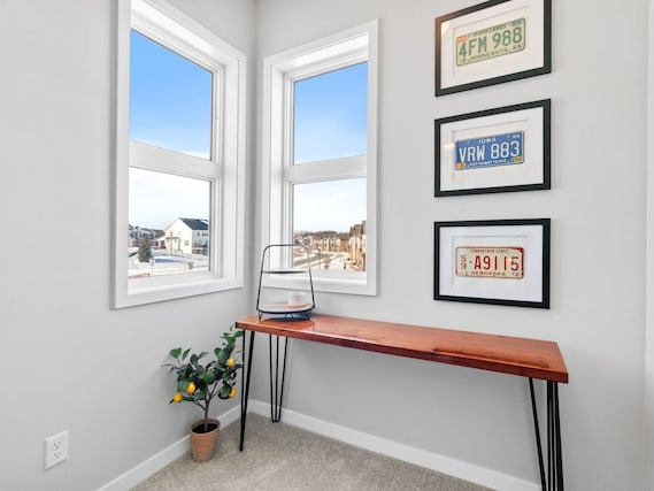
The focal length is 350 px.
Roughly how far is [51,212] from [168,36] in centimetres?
115

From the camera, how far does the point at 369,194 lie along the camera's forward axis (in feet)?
6.01

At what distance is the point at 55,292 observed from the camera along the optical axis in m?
1.36

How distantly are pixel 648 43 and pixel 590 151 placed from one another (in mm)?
415

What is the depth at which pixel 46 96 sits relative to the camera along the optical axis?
4.37ft

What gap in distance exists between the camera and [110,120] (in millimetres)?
1535

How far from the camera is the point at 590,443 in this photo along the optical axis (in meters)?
1.36

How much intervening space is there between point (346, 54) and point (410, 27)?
0.45m

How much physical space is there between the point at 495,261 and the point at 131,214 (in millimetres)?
1751

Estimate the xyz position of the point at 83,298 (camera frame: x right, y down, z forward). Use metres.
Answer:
(-0.98, 0.21, 1.45)

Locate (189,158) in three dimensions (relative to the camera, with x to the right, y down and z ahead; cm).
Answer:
(-78, -49, 201)

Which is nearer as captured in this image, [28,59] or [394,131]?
[28,59]

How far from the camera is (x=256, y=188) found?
2254mm

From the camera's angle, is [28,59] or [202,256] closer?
[28,59]

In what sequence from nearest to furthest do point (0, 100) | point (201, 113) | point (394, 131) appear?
1. point (0, 100)
2. point (394, 131)
3. point (201, 113)

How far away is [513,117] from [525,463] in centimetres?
149

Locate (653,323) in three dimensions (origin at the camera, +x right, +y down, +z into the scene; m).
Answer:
(1.15, 0.27, 1.18)

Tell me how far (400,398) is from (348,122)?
1572 mm

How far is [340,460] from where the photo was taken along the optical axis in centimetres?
177

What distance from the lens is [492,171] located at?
1534mm

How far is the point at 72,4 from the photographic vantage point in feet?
4.59

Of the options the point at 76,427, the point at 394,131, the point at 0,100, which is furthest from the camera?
the point at 394,131

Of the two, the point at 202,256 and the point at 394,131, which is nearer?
the point at 394,131
